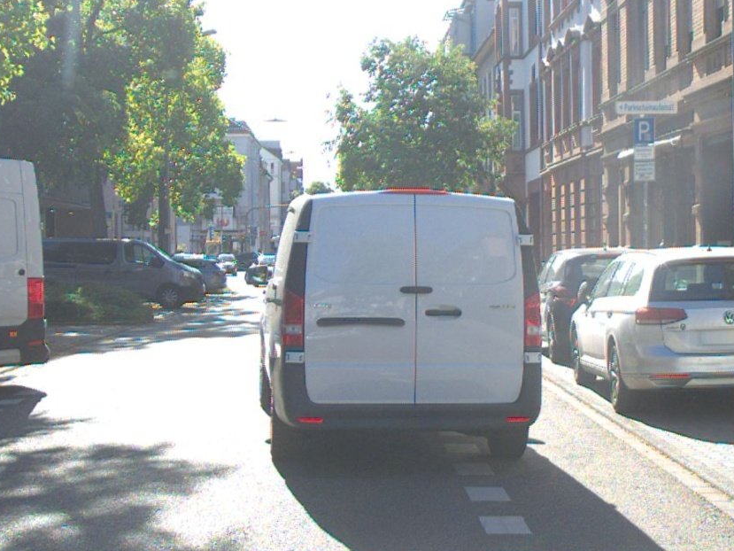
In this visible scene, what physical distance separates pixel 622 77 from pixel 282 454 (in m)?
27.6

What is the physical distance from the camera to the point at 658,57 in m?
32.5

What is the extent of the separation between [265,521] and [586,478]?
8.45ft

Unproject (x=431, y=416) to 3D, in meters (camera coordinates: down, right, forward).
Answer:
(0.89, 0.43, 9.47)

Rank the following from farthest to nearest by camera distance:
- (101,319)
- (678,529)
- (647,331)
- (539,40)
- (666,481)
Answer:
(539,40)
(101,319)
(647,331)
(666,481)
(678,529)

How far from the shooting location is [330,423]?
9.43m

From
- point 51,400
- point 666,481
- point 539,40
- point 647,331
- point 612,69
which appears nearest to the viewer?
point 666,481

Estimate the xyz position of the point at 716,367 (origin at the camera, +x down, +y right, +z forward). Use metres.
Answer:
(0.77, 3.08, 12.48)

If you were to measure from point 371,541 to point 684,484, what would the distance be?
2.86 m

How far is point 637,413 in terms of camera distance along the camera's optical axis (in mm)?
13269

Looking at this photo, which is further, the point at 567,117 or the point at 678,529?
the point at 567,117

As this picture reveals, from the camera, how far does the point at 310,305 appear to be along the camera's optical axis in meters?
9.38

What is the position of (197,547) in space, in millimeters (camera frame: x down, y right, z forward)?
(1326, -866, 7415)

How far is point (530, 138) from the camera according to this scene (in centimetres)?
5481

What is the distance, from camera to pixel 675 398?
40.9 feet

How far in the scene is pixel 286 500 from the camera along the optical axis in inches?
344

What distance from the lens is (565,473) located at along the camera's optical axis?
9.75 meters

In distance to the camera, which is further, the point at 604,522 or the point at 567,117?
the point at 567,117

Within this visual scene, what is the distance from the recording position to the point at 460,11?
77.0m

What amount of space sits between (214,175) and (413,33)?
1754 cm

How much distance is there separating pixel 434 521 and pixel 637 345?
5208mm

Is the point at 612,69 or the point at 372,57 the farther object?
the point at 372,57

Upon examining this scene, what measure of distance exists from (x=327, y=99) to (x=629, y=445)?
119ft
